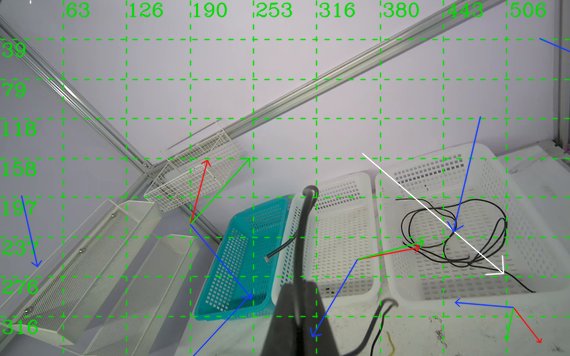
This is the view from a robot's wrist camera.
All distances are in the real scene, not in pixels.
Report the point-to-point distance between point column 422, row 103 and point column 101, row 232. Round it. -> 95 cm
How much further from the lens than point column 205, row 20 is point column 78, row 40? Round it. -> 9 cm
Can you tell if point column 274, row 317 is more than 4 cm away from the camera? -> yes
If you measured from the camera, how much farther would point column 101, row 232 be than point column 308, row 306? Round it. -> 64 cm
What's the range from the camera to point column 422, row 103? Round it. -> 57 cm
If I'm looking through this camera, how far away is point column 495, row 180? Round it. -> 49 cm
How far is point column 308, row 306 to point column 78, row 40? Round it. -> 89 cm
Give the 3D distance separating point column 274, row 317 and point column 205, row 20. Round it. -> 64 cm
